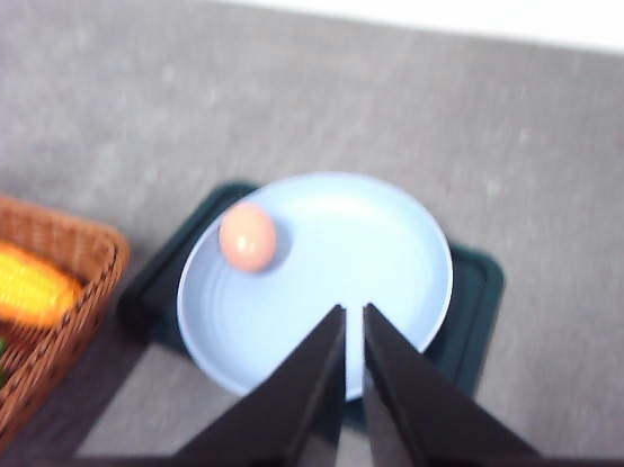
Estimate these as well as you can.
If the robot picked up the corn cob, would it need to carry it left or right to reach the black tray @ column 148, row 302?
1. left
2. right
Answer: 2
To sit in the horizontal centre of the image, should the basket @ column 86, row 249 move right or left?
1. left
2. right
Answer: 2
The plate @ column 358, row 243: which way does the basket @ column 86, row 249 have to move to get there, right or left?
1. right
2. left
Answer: 1
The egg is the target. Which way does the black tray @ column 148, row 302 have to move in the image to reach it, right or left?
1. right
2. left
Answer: 1
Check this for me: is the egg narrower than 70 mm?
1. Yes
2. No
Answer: 1
